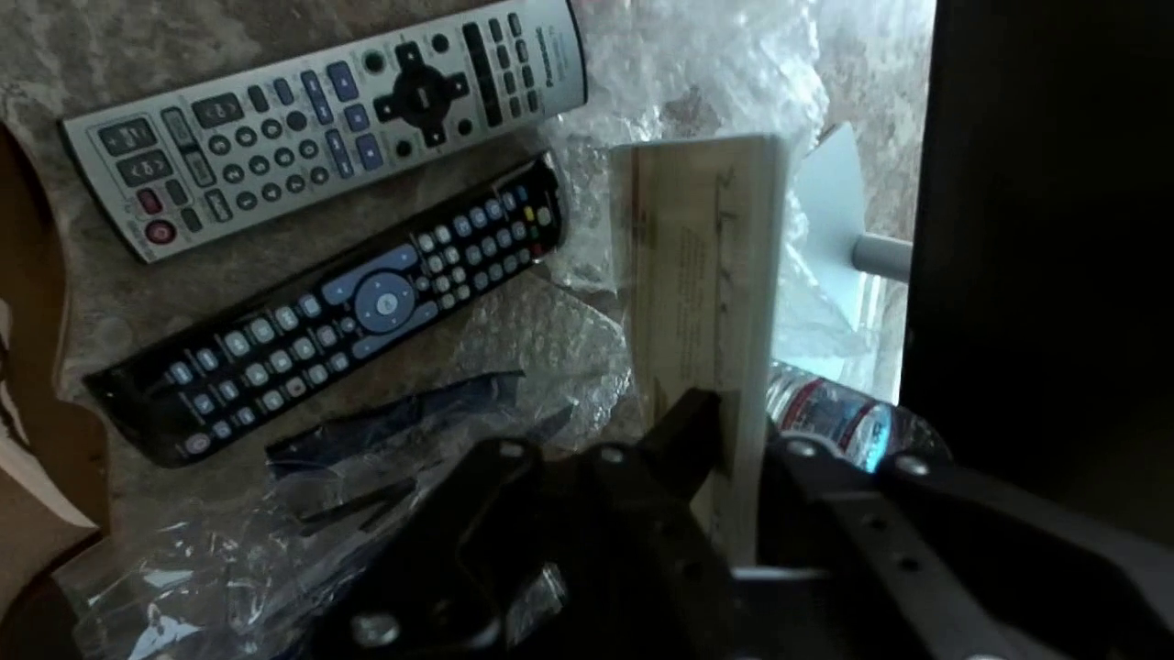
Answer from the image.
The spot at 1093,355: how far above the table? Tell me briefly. Its height is 7.8 inches.
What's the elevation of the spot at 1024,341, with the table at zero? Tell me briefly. Its height is 6.4 inches.
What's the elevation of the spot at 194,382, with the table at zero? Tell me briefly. Its height is 1.0 inches.
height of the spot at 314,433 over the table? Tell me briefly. It's 0.0 inches up.
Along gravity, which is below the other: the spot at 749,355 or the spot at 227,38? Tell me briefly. The spot at 227,38 is lower.
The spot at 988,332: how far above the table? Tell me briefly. It's 5.6 inches up.
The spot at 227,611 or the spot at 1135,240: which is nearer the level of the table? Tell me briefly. It's the spot at 227,611.
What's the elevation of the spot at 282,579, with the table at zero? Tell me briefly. It's 1.3 inches up.
